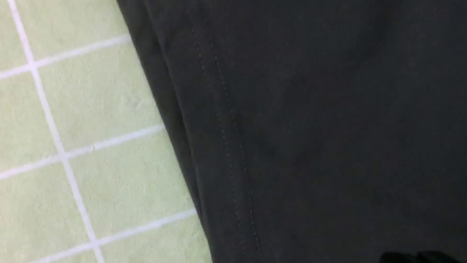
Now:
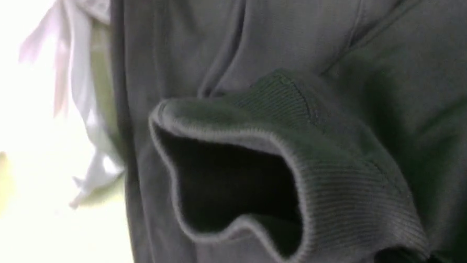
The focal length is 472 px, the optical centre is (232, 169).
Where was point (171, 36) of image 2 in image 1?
out of view
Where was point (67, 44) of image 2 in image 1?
out of view
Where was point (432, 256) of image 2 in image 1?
on the gripper
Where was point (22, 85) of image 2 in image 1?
out of view
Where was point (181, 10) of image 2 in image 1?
out of view
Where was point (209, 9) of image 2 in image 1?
out of view
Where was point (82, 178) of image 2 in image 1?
out of view
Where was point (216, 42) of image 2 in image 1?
out of view
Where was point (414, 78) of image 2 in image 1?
out of view
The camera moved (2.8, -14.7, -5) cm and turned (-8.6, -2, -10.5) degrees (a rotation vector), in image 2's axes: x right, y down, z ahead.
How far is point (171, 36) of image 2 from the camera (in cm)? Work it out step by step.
Match in image 1: out of view, so can't triangulate
Depth by eye ≈ 21.2 cm
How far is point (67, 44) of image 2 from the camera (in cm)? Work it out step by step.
Match in image 1: out of view, so can't triangulate
Depth by eye ≈ 19.0 cm
